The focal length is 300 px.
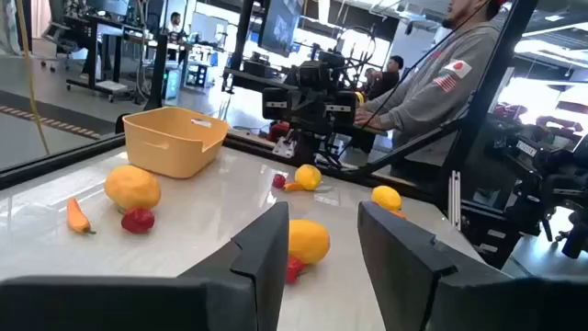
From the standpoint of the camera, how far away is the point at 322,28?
395.2 centimetres

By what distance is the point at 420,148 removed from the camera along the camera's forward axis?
2.455ft

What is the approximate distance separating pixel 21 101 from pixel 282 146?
3.834m

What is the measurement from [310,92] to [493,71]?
1.477 feet

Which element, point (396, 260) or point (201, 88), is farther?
point (201, 88)

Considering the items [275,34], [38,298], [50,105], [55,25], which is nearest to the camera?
[38,298]

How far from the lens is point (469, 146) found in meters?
0.728

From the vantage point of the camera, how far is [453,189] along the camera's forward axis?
732mm

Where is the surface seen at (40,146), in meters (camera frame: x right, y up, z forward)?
(-2.072, 0.178, 2.390)

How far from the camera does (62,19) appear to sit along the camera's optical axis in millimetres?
3664

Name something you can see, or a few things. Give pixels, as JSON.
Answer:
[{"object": "person", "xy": [441, 83]}]

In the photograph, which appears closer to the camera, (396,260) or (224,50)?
(396,260)

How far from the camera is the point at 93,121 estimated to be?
318.2 centimetres

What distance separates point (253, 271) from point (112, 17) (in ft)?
16.020

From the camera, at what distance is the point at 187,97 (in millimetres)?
4434

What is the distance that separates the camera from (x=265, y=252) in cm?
6.8

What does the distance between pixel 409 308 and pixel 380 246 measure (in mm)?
19

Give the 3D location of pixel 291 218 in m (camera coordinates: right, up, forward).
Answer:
(-0.008, -0.083, 0.500)
